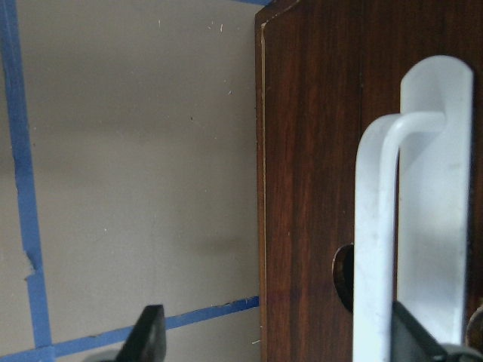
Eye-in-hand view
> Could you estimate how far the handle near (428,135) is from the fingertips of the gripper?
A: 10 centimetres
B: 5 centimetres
A
